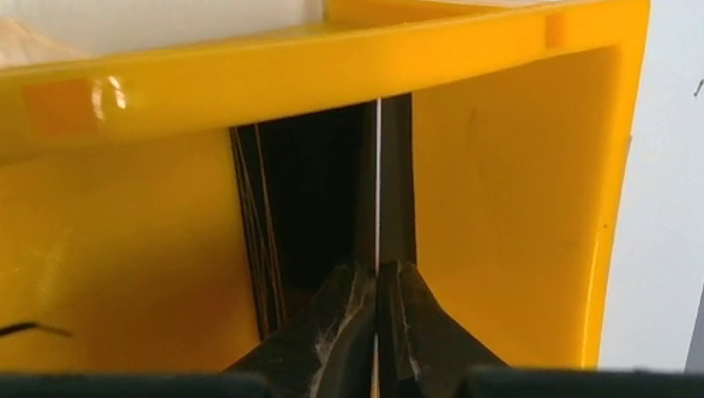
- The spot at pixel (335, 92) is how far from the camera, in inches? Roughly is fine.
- about 4 inches
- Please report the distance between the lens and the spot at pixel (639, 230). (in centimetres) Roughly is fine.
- about 34 centimetres
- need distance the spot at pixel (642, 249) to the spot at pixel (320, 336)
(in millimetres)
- about 307 millimetres
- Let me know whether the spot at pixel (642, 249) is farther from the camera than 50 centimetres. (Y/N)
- N
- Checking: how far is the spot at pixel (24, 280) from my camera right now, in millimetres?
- about 146 millimetres
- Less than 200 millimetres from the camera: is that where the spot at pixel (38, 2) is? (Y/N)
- Y
